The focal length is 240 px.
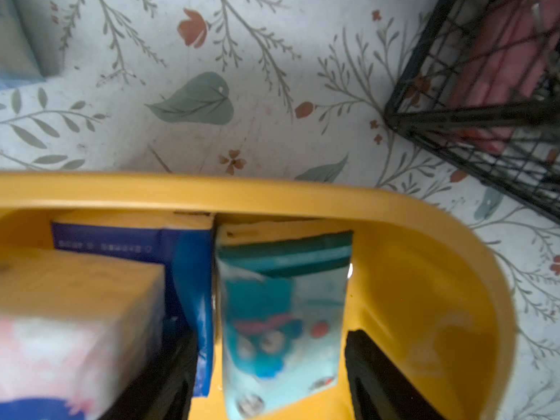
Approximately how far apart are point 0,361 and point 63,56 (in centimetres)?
10.0

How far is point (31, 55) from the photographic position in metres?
0.087

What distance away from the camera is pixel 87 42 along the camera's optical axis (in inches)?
3.65

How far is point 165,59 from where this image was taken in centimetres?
9.8

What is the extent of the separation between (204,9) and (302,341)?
12.8 centimetres

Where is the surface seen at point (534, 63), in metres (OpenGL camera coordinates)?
(0.090, 0.048, -0.086)

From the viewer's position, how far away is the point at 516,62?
8.6cm

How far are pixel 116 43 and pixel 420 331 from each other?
0.154m

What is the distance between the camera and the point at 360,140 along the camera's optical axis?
117mm

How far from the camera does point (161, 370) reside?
7.2cm

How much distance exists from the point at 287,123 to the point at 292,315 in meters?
0.076

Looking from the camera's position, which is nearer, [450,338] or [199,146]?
[450,338]

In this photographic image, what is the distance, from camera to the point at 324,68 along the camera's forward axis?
10.6 cm

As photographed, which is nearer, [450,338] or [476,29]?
[450,338]

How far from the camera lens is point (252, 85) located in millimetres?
105

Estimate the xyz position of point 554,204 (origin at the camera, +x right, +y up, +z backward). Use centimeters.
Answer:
(14.8, 0.3, -13.4)

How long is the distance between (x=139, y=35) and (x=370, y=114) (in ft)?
0.340

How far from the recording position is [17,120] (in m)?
0.097

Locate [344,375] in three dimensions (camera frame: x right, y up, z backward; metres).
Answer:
(0.037, -0.090, -0.146)

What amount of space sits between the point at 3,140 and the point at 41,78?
0.108 ft

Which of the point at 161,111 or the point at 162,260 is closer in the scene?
the point at 162,260
